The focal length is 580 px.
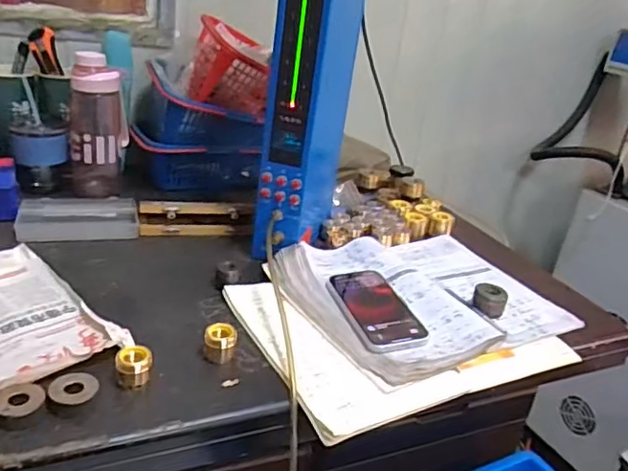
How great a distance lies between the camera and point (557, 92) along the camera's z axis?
1.37 metres

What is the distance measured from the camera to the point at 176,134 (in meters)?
0.93

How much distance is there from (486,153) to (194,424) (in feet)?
3.48

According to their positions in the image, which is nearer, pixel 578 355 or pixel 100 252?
pixel 578 355

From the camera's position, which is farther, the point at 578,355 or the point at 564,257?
the point at 564,257

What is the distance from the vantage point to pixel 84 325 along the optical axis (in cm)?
60.8

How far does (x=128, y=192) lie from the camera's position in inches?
36.09

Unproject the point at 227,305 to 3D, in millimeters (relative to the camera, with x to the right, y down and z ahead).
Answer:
(-100, 81, 668)

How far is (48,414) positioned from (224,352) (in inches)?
6.56

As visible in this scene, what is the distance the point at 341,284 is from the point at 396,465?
229mm

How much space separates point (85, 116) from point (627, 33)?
1.16 m

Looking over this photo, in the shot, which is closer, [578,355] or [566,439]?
[578,355]

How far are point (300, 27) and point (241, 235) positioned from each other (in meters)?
0.31

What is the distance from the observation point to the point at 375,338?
0.63 m

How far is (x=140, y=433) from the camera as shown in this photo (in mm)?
482

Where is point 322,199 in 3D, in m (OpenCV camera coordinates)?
(0.013, -0.055, 0.894)

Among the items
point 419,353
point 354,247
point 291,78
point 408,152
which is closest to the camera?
point 419,353

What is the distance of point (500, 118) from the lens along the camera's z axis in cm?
134.5

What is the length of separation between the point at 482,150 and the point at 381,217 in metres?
0.55

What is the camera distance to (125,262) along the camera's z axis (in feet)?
2.38

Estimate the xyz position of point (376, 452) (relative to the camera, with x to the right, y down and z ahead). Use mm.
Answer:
(75, 260, 696)

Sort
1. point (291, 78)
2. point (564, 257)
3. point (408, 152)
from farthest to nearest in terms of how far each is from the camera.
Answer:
1. point (564, 257)
2. point (408, 152)
3. point (291, 78)

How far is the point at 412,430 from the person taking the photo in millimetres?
709
